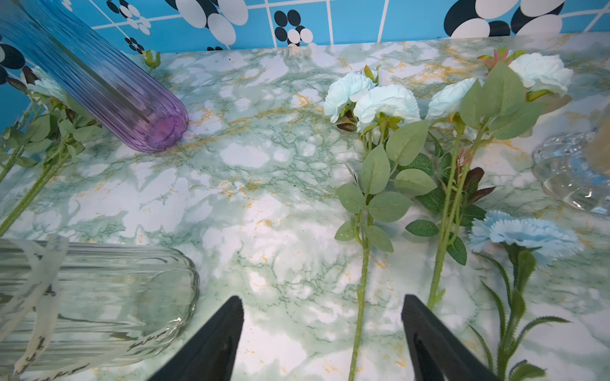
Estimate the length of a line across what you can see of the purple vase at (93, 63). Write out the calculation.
Physical size: about 7.8 cm
Edge pixels: (69, 94), (110, 44)
Size in pixels = sqrt((110 - 69)^2 + (94 - 44)^2) = 65 px
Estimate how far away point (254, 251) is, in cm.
26.1
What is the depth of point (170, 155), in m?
0.35
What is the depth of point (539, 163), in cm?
24.6
